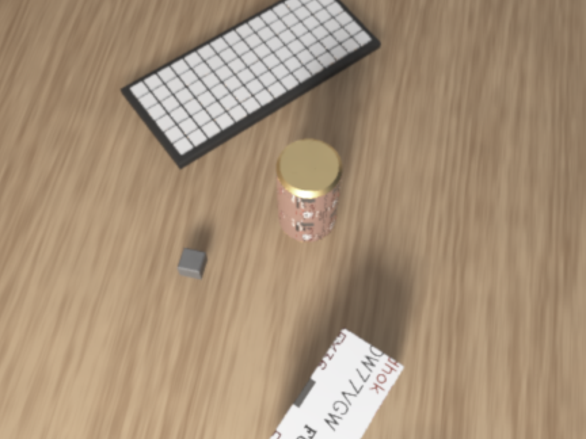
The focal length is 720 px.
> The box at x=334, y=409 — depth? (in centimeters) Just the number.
65.3
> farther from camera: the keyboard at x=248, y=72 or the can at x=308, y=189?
keyboard
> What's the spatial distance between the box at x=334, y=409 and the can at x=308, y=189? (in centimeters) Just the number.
20.8
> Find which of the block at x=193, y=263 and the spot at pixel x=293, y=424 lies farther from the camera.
block at x=193, y=263
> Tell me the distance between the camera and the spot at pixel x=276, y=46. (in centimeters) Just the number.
89.2
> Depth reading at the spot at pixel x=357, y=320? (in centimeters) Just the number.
76.4
